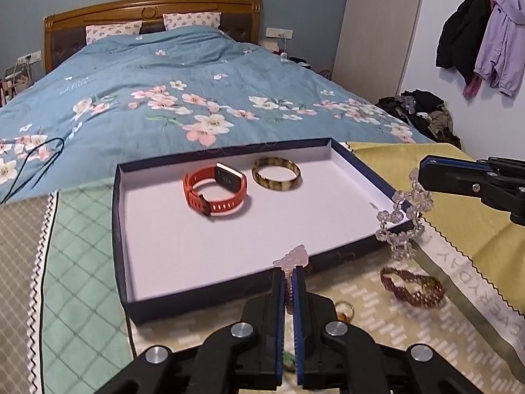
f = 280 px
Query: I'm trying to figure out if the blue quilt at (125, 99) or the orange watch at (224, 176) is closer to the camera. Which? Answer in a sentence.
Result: That's the orange watch.
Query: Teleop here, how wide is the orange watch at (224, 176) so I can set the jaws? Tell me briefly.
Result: About 2.7 inches.
